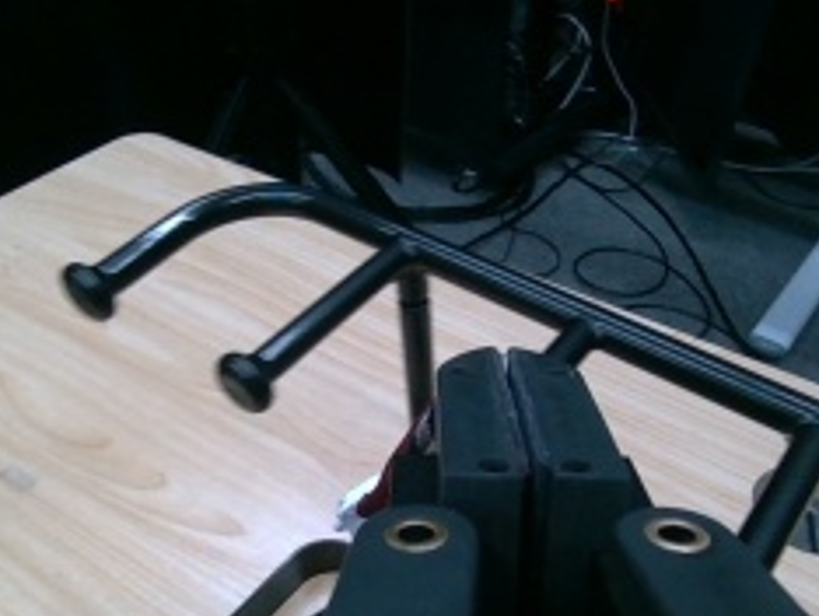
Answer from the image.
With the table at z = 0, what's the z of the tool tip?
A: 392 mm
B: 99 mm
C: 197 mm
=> C
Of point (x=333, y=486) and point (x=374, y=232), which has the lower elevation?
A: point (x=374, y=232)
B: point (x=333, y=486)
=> B
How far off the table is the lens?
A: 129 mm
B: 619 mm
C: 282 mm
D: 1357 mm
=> C
